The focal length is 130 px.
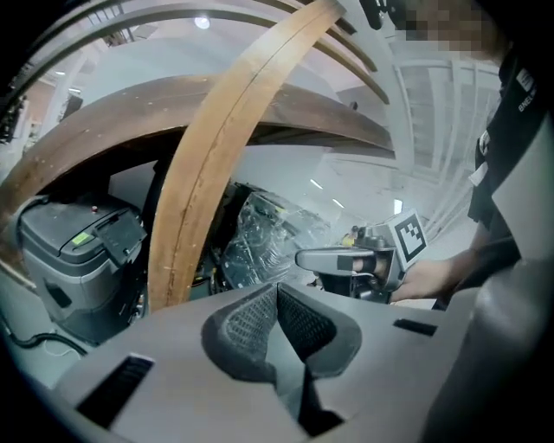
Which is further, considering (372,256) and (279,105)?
(279,105)

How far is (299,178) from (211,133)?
2.336 metres

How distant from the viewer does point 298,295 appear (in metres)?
0.082

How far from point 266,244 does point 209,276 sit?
2.828 feet

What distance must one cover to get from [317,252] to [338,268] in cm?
3.5

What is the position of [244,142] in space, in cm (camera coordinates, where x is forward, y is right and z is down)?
(32.6, -9.0, -21.7)

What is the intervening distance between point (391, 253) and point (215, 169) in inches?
15.86

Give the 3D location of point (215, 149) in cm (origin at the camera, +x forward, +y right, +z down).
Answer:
(29.6, -15.8, -18.4)

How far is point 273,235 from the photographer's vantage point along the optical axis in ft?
2.587

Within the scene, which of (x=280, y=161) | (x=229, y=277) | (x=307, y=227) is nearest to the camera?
(x=307, y=227)

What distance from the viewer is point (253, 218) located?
2.956 feet

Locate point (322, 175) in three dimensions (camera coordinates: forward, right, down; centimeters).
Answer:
(326.8, 121.1, -120.1)

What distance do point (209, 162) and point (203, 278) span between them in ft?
4.143

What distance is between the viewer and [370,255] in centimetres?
14.7

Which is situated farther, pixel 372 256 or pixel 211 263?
pixel 211 263

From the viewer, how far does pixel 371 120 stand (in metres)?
0.852

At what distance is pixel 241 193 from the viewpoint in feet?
5.172

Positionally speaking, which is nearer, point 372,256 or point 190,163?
point 372,256

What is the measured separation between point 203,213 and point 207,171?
116mm

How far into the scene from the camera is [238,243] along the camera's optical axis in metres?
0.918

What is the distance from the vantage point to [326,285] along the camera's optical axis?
7.09 inches

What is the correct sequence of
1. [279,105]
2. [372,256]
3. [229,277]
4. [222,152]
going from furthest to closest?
1. [229,277]
2. [279,105]
3. [222,152]
4. [372,256]

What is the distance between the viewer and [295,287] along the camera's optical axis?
0.095m
